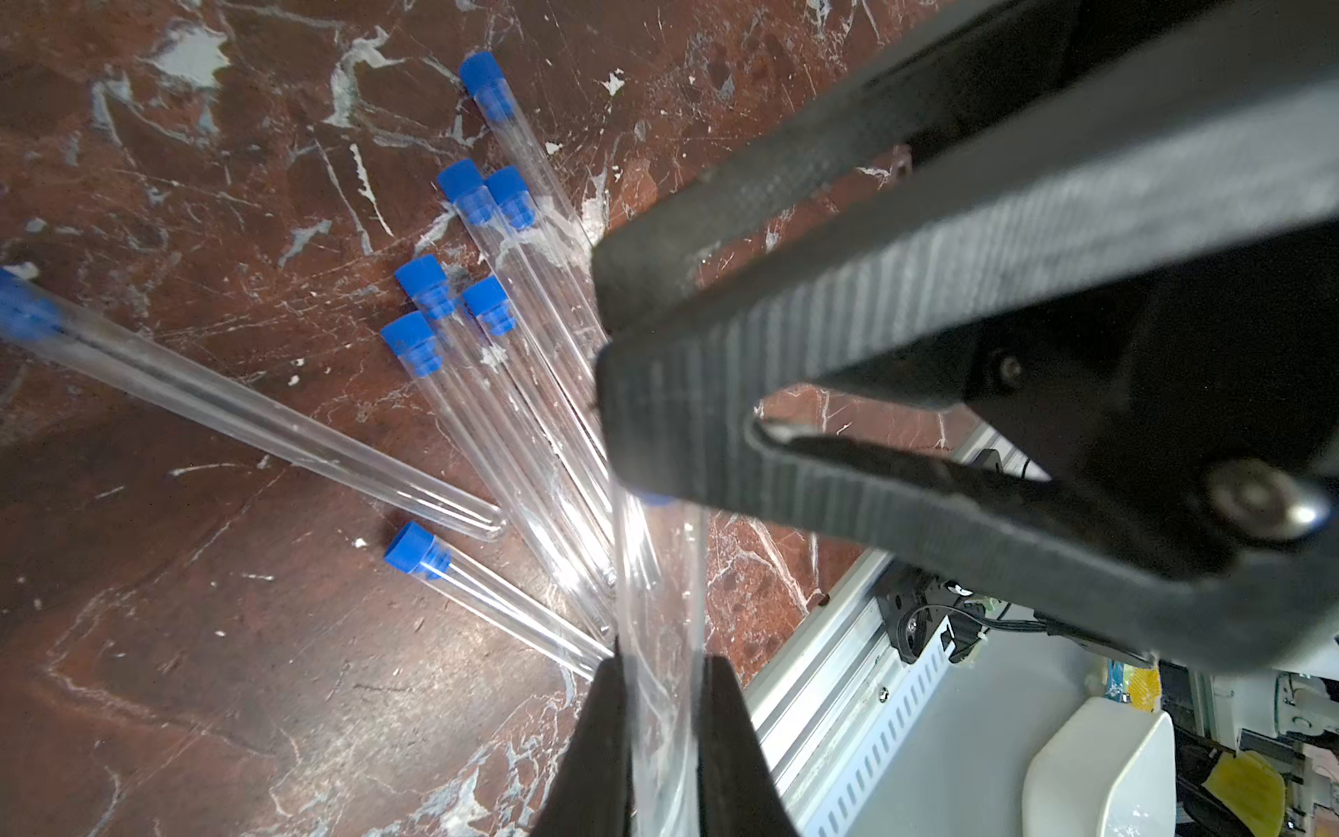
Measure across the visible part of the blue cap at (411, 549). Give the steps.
Physical size ≈ 2.0 cm
Edge pixels: (394, 537), (440, 570)
Size in the image = √((440 − 394)² + (570 − 537)²) = 57 px
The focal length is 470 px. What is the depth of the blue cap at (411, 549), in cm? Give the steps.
Distance = focal length × physical size ÷ size in the image = 470 × 2.0 ÷ 57 = 16.5 cm
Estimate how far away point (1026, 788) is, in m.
0.460
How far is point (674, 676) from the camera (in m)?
0.086
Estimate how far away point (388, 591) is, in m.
0.178
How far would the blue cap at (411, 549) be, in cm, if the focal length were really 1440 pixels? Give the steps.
Distance = focal length × physical size ÷ size in the image = 1440 × 2.0 ÷ 57 = 50.5 cm
